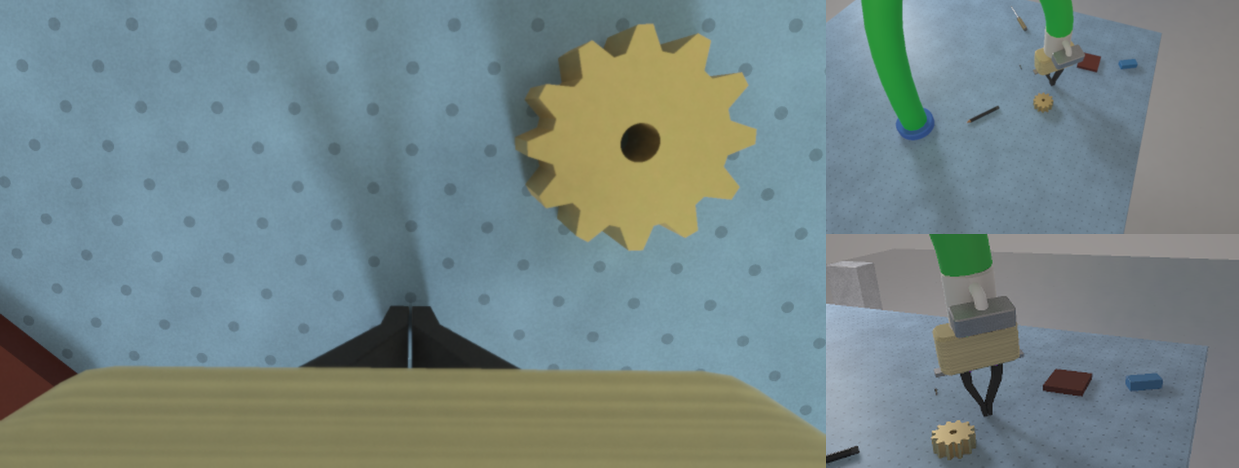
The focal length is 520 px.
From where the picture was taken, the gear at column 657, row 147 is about 13 centimeters away.
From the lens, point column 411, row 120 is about 15 centimeters away.
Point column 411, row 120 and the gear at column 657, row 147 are 6 centimeters apart.
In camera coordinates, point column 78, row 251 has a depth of 16 centimeters.
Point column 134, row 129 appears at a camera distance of 15 centimeters.
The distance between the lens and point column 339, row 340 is 17 centimeters.
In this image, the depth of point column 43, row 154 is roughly 16 centimeters.
